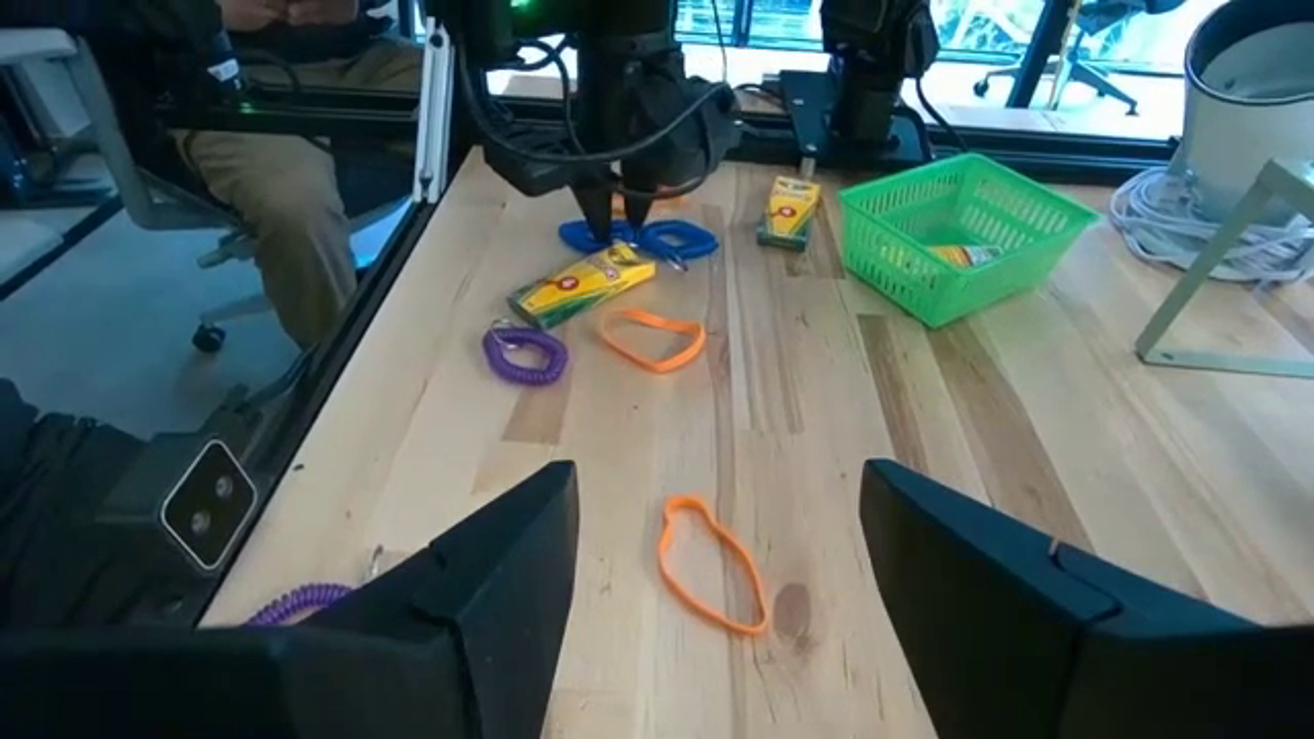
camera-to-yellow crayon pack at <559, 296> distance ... 42.7 cm
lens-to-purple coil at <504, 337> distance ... 40.7 cm
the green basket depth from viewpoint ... 53.0 cm
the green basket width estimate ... 16.6 cm
